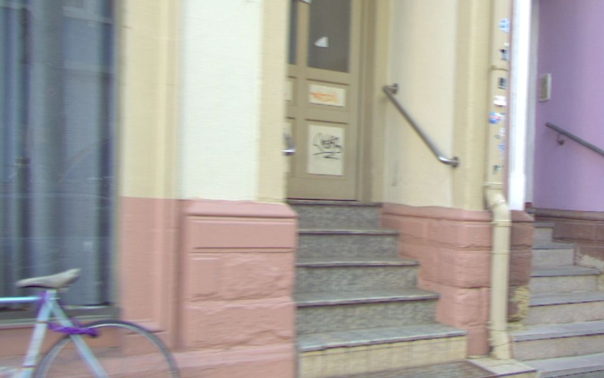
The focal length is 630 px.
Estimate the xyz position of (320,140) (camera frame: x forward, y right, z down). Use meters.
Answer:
(5.23, 0.16, -0.38)

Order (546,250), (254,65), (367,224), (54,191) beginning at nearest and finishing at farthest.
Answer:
(254,65) → (54,191) → (367,224) → (546,250)

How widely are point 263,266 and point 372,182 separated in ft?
6.23

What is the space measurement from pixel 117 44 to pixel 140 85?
0.27 m

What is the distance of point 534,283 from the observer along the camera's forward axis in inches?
201

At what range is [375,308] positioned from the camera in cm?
414

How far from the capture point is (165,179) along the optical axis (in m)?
3.41

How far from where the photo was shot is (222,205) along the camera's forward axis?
352 centimetres

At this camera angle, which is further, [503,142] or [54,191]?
[503,142]

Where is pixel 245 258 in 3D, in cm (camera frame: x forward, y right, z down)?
(354, -31, 37)

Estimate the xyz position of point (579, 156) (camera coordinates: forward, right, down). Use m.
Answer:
(5.71, 2.58, -0.29)

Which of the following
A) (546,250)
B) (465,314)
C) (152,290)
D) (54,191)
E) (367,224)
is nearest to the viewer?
(152,290)

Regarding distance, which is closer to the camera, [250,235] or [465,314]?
[250,235]

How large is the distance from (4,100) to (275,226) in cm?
167

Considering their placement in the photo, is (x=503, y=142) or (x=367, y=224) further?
(x=367, y=224)

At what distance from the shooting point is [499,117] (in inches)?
172

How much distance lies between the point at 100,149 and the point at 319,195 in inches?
66.6

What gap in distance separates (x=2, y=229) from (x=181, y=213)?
1086 millimetres

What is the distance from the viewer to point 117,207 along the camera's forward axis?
342 cm

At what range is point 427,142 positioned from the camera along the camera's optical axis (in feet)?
14.8

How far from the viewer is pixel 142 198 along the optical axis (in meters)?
3.38

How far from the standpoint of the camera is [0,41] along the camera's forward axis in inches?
144

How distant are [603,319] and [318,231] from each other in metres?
2.48
